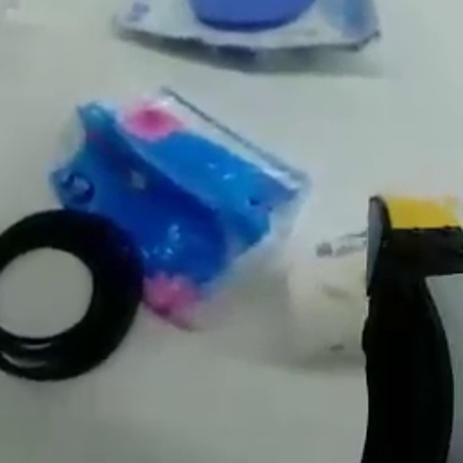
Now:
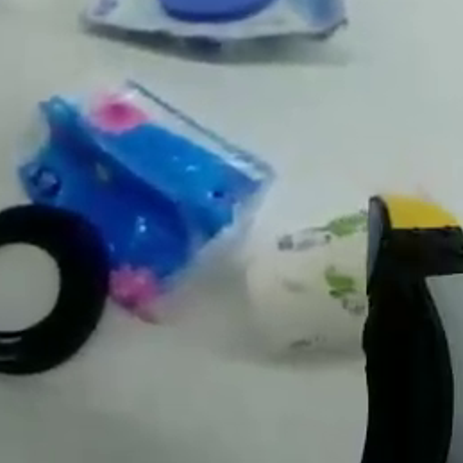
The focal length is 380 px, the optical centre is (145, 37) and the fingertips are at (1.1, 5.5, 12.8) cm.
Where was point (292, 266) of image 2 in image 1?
[331, 273]
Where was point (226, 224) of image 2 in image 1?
[264, 232]
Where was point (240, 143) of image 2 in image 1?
[275, 152]
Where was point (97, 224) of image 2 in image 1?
[128, 229]
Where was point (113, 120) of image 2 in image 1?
[147, 127]
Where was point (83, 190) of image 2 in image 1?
[117, 196]
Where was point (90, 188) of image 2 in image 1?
[124, 194]
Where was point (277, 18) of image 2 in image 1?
[310, 29]
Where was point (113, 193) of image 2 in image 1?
[148, 199]
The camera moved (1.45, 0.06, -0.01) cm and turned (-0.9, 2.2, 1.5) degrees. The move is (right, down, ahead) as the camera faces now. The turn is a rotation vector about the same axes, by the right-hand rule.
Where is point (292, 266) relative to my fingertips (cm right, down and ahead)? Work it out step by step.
Match in image 1: (331, 273)
Lens distortion: too large to triangulate
Estimated depth ≈ 11.6 cm
Right of the camera ≈ 5.5 cm
Down from the camera ≈ 8.6 cm
From the fingertips = (right, down, depth) - fingertips = (5.5, 8.6, 11.6) - (1.1, 5.5, 12.8) = (4.4, 3.1, -1.2) cm
Would closing now pinch that exact spot? no
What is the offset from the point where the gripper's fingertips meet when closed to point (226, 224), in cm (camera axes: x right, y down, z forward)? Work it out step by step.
Match in image 1: (264, 232)
Lens distortion: too large to triangulate
Estimated depth ≈ 15.3 cm
Right of the camera ≈ 3.6 cm
Down from the camera ≈ 8.4 cm
From the fingertips = (right, down, depth) - fingertips = (3.6, 8.4, 15.3) - (1.1, 5.5, 12.8) = (2.5, 2.9, 2.5) cm
Would closing now pinch that exact spot? no
